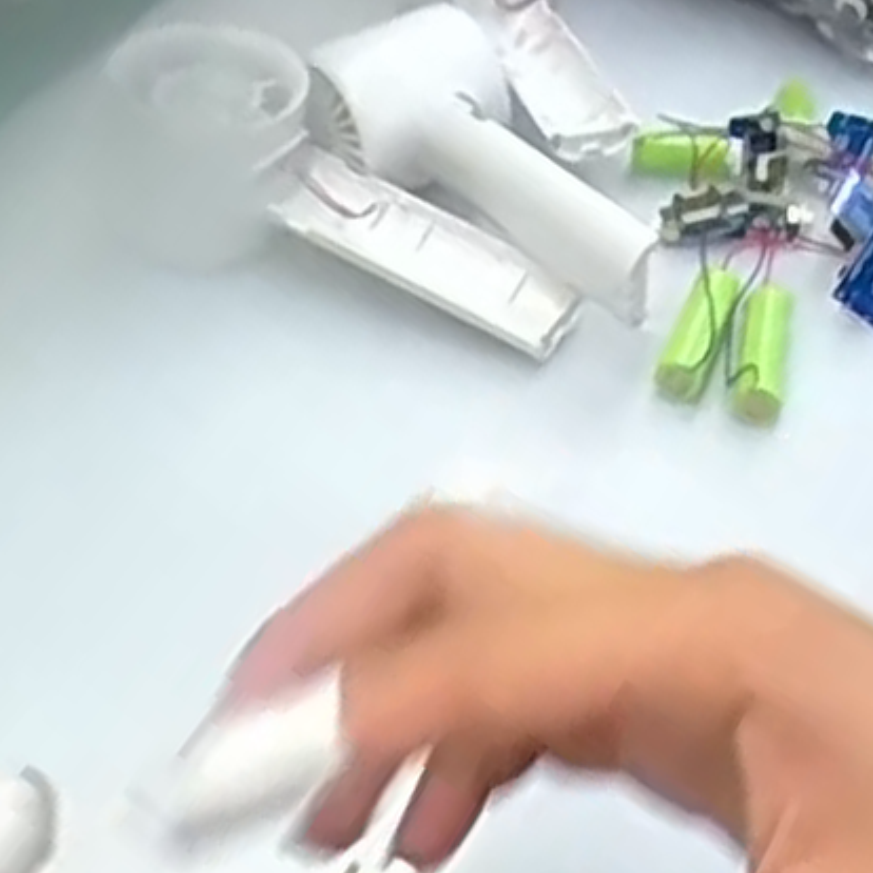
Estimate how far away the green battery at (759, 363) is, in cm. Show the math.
Endpoints: (766, 281), (752, 426)
Real size ~ 4.3 cm
Size in pixels = sqrt((766 - 752)**2 + (426 - 281)**2) = 146 px
Focal length ~ 1520 px
Distance from the camera = focal length * real size / size in pixels = 1520 * 4.3 / 146 = 44.8 cm
